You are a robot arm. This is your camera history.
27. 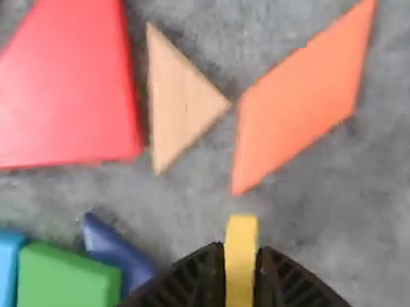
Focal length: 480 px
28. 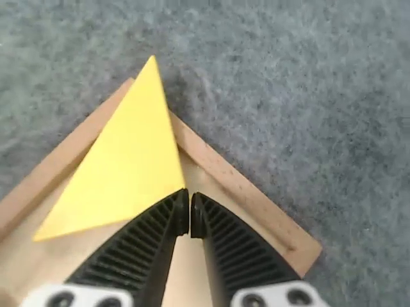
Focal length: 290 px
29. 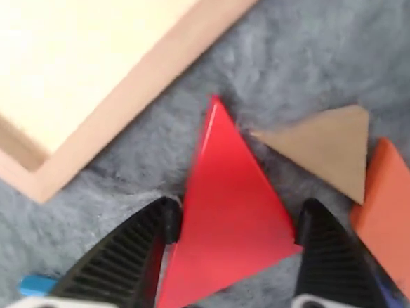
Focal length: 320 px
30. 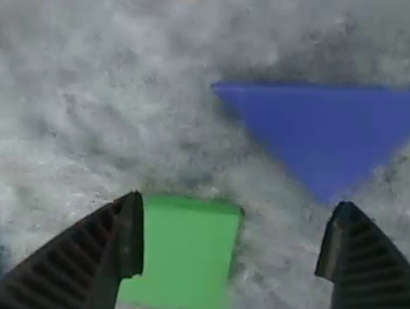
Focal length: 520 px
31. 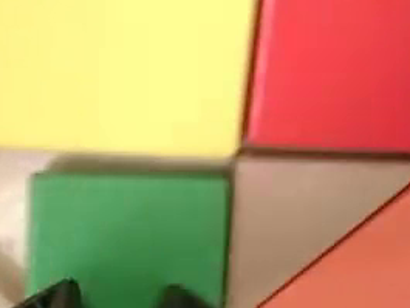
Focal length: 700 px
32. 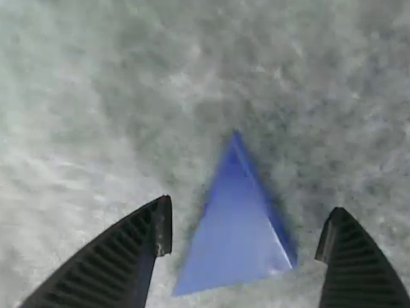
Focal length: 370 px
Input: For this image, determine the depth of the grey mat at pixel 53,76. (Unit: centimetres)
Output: 12.7 centimeters
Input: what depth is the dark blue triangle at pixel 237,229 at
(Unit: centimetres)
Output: 12.4 centimeters
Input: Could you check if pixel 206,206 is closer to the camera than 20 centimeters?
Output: yes
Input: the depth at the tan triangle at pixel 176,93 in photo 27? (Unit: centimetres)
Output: 15.2 centimeters
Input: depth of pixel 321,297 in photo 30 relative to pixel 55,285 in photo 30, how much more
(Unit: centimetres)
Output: 8.4 centimeters
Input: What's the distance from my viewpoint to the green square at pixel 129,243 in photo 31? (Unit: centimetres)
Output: 12.9 centimeters
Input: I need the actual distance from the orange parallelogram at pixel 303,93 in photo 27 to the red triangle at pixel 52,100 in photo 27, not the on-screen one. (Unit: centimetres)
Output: 7.7 centimeters
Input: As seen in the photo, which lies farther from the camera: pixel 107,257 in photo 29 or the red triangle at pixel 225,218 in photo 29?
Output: the red triangle at pixel 225,218 in photo 29
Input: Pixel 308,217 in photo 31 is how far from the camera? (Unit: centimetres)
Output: 13.4 centimeters
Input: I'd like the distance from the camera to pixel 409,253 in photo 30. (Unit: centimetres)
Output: 17.6 centimeters
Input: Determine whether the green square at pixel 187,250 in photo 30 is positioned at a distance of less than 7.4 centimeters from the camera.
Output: no
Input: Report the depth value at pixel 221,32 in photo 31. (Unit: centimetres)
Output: 12.1 centimeters
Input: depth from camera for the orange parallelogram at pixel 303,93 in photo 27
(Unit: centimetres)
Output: 15.4 centimeters
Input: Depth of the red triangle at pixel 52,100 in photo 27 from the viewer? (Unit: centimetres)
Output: 15.2 centimeters
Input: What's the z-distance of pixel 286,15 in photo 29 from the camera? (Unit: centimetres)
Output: 8.8 centimeters
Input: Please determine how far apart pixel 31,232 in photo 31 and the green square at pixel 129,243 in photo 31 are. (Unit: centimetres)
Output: 1.8 centimeters
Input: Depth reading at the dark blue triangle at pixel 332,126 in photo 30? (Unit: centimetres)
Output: 14.8 centimeters
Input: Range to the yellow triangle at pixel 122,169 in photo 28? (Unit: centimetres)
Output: 12.7 centimeters
